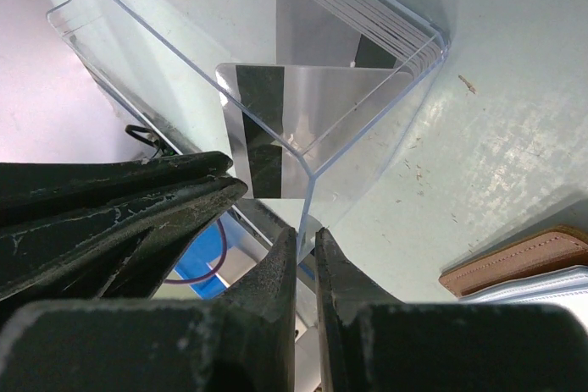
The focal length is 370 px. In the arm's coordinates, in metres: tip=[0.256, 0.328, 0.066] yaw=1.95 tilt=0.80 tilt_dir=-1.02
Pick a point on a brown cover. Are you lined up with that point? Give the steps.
Brown cover: pixel (558, 248)
Spot straight below the gripper: (387, 160)
Offset right in the image ≈ 0.071 m
Offset up in the image ≈ 0.022 m (as if seen from straight overhead; perspective puts the point's pixel below the landing spot)
Image right, in the arm's axes = (cos(yaw), sin(yaw)) = (cos(1.95), sin(1.95)) = (-0.370, 0.929)
Image up, in the arm's axes = (-sin(yaw), cos(yaw)) = (-0.929, -0.370)
Move = offset right × image right + offset up × image up = 0.071 × (-0.370, 0.929) + 0.022 × (-0.929, -0.370) = (-0.047, 0.058) m
New position = tip + move = (0.256, 0.328) + (-0.047, 0.058) = (0.209, 0.386) m
Distance to move = √((-0.047)² + 0.058²) = 0.075 m
Lined up (within 0.02 m)? 0.075 ≥ 0.02, so no
